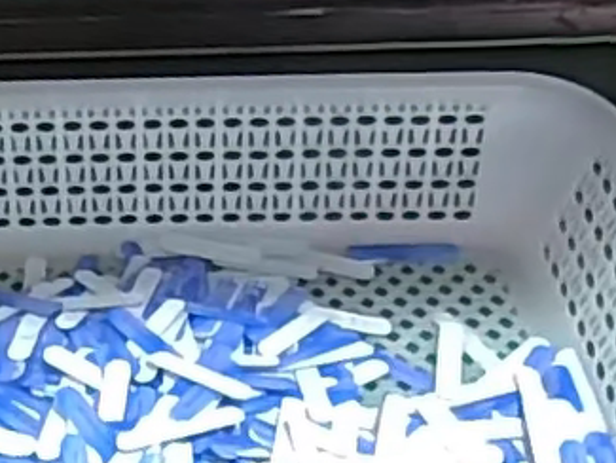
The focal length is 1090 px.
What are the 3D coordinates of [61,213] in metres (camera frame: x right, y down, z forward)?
(-0.123, -0.009, 0.536)

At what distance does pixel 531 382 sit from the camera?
1.605 ft

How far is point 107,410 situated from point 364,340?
12.9 cm

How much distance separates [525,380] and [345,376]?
0.077 m

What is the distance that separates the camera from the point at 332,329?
0.503m

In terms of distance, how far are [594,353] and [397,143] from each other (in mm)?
135

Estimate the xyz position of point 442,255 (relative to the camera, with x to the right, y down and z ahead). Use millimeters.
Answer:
(65, 12, 558)

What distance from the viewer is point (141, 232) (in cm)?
54.2

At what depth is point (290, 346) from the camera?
1.585 feet

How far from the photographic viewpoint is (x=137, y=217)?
21.25 inches

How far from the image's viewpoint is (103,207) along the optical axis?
53.6 centimetres

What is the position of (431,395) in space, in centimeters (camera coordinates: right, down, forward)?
(5.1, 7.0, 47.5)

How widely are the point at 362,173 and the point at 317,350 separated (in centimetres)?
10.5

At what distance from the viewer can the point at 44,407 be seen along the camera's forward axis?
0.432 meters

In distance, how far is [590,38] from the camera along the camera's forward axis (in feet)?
2.501

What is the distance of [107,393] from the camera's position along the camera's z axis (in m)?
0.438

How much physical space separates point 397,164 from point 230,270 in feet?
0.318
